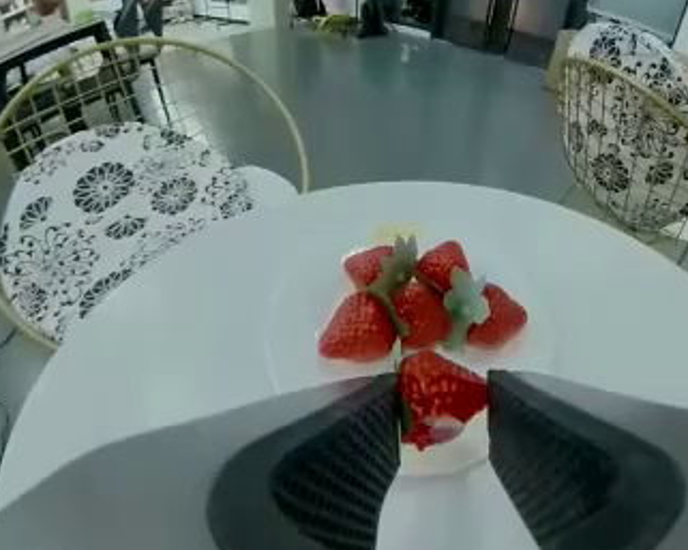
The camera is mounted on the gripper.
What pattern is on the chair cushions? Black flowers on white
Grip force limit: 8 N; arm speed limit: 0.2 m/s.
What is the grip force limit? 8 N
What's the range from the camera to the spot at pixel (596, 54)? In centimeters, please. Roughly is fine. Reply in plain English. I'd say 34 cm.
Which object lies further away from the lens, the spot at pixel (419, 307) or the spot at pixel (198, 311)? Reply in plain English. The spot at pixel (198, 311) is further away.
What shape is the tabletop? The tabletop is round.
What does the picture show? A gripper holds a red strawberry above a plate of more strawberries on a white table, with wire chairs nearby.
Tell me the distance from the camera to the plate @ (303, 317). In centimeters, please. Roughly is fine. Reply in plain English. Roughly 18 cm.
